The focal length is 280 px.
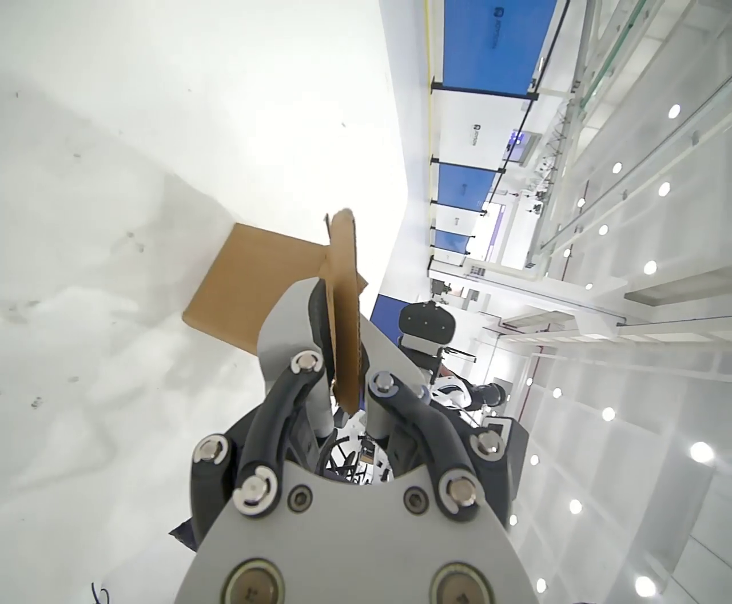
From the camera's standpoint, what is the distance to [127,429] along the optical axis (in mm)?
173

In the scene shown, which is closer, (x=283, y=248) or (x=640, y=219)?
(x=283, y=248)

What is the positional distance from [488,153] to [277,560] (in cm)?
465.9

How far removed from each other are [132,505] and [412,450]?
9.48 inches

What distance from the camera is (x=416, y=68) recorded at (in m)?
2.40

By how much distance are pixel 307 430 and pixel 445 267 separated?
6.45 metres

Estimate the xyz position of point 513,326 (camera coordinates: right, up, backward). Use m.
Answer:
(3.615, -0.421, -6.203)

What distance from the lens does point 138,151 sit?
13.1cm

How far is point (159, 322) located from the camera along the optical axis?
174 millimetres

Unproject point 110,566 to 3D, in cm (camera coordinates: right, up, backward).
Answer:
(-18.7, -19.7, -18.2)

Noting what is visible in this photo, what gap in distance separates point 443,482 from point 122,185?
0.598 ft

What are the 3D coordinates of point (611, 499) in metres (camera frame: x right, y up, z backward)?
(3.548, -2.652, -3.449)

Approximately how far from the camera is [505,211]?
5717 millimetres

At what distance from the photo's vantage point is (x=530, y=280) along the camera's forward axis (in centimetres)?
469.6

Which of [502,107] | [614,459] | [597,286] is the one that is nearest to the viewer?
[502,107]

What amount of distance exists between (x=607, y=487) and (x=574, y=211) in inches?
187.23

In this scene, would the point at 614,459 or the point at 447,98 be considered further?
the point at 614,459

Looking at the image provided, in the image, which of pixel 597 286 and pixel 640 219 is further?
pixel 597 286

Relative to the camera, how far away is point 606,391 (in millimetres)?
4075

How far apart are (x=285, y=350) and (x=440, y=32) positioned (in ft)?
11.73

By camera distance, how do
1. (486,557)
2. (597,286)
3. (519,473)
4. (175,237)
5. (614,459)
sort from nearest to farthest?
(486,557), (175,237), (519,473), (614,459), (597,286)

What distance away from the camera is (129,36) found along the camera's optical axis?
0.11 metres

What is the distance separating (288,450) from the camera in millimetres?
75
